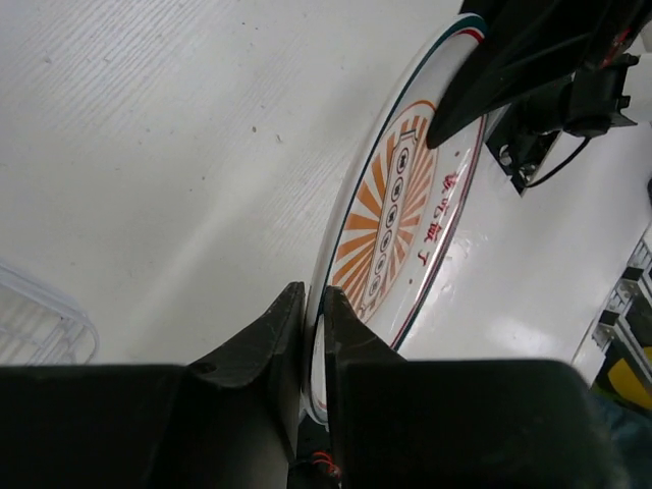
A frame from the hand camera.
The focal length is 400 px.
Of the pair the spot at pixel (161,45) and the spot at pixel (375,323), the one farther out is the spot at pixel (161,45).
The camera's distance to the spot at pixel (326,118) comes out to 433 mm.
Straight-line distance, the spot at pixel (171,332) to the spot at pixel (331,62): 325 mm.
Between the spot at pixel (18,327) and the spot at pixel (331,62), the one that comes first in depth is the spot at pixel (18,327).
